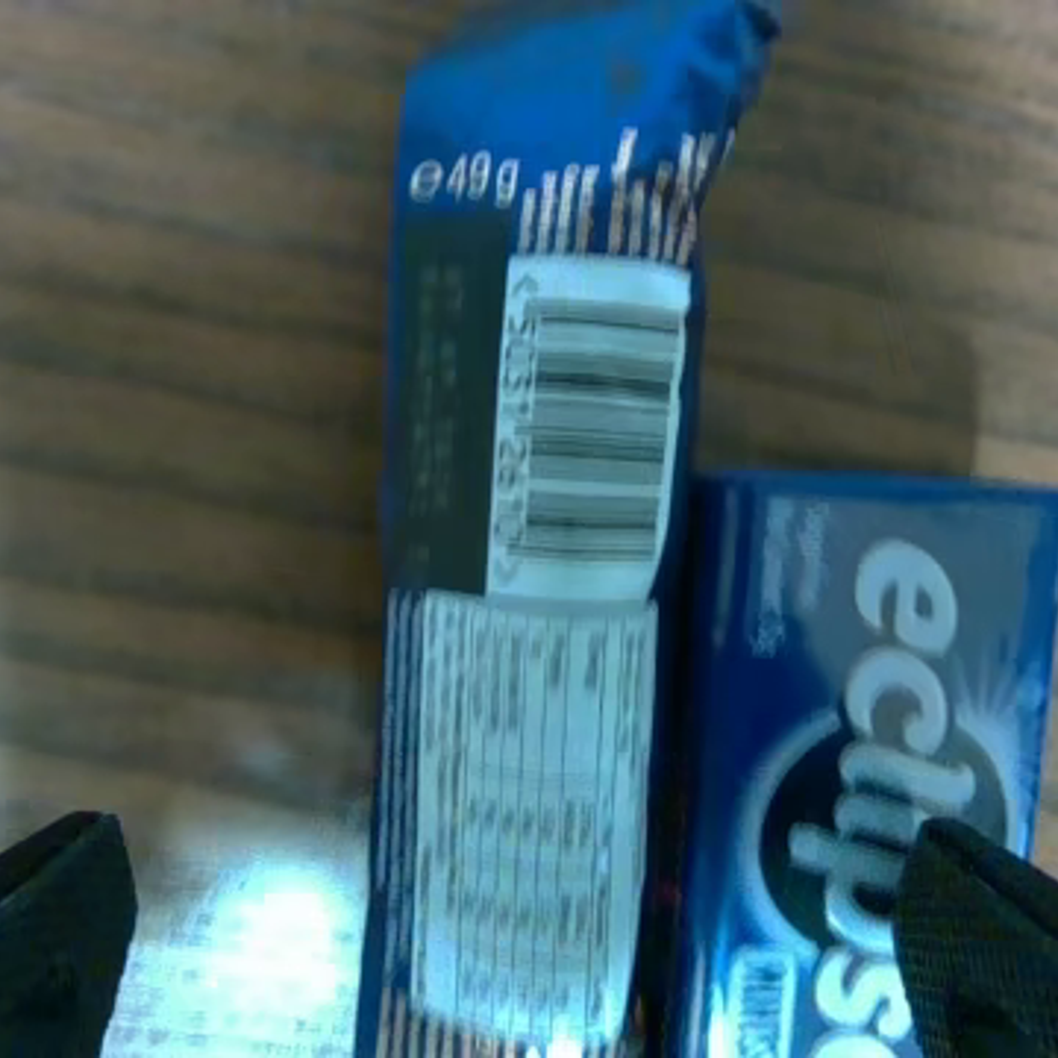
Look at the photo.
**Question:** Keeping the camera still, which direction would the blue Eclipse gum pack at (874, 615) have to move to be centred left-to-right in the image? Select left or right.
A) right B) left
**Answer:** B

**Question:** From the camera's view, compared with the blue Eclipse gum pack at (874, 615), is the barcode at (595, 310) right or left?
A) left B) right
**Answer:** A

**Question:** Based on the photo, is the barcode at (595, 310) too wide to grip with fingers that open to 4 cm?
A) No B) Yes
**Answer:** A

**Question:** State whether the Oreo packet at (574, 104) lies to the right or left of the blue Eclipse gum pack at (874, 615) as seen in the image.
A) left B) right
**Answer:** A

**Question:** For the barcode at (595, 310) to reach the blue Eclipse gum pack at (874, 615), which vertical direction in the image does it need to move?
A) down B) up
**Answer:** A

